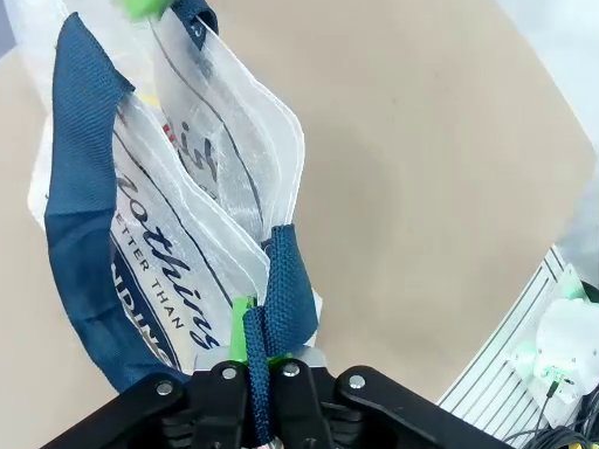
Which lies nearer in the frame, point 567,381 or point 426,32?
point 426,32

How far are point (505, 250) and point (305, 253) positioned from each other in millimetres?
261

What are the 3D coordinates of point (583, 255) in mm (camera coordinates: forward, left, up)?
(825, -655, -71)

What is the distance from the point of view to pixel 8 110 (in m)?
0.342

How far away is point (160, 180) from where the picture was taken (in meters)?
0.138

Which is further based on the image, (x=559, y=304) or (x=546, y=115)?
(x=559, y=304)

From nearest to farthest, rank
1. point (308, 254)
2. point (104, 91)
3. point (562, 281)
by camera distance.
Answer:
point (104, 91) < point (308, 254) < point (562, 281)

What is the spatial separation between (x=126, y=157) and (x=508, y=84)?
54.4cm

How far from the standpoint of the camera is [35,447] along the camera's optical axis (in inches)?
12.31

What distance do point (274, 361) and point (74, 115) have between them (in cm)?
9.9

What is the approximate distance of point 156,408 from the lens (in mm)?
92

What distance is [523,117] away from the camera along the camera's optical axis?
0.521m

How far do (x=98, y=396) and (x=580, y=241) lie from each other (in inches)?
37.84

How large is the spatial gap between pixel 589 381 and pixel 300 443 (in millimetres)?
782

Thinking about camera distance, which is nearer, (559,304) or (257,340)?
(257,340)

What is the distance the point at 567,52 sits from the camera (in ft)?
1.920

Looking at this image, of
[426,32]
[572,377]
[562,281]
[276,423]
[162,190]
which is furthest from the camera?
[562,281]

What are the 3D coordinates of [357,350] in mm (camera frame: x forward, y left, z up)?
(414, -59, -127)

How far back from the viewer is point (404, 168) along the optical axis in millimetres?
452

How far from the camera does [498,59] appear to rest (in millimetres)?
521

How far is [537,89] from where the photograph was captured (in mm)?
540

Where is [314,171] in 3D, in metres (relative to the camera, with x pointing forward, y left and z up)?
(0.420, -0.015, 0.053)

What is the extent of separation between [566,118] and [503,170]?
19.2cm
